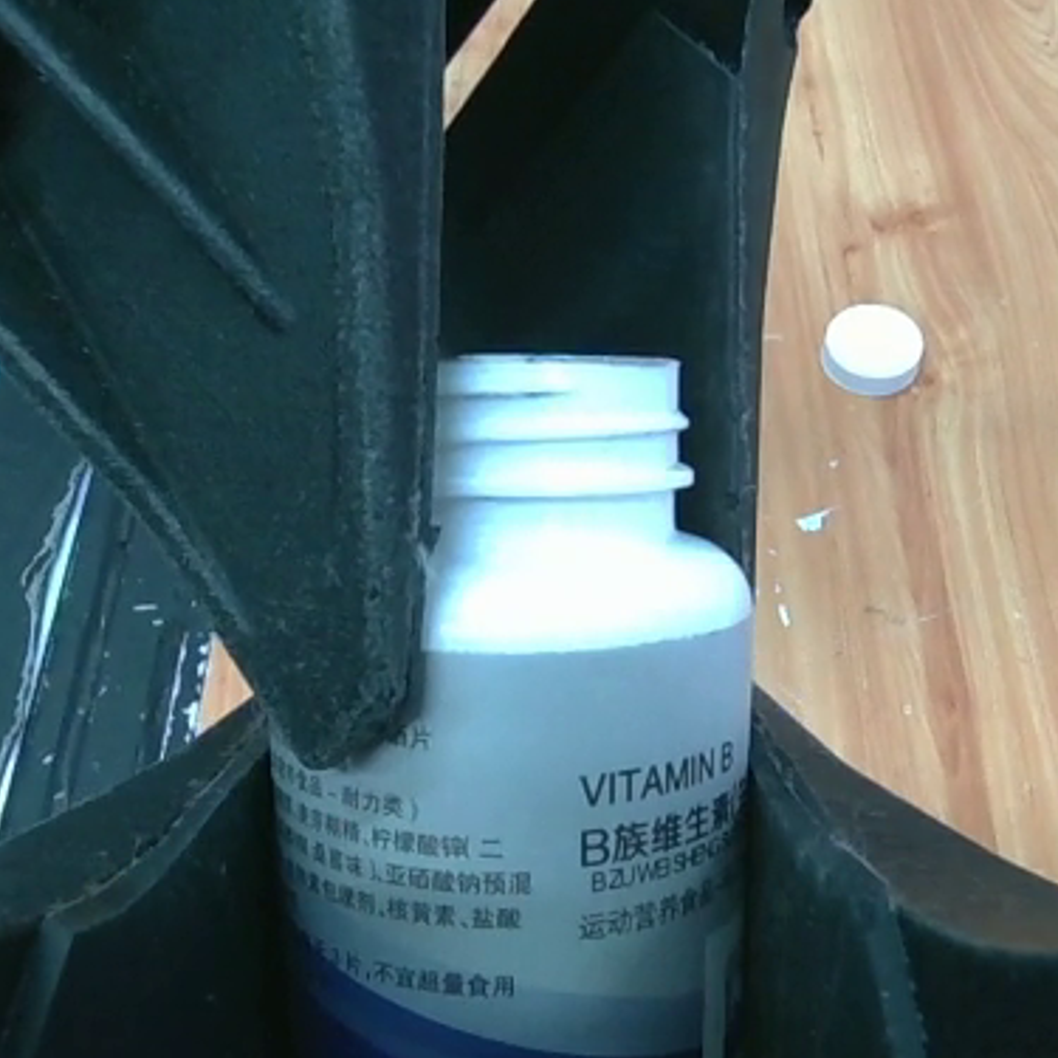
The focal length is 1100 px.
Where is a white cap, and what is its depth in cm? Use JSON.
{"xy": [873, 351], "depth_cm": 44.7}
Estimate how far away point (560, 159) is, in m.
0.132
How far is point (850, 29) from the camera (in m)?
0.564
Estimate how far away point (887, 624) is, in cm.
39.6
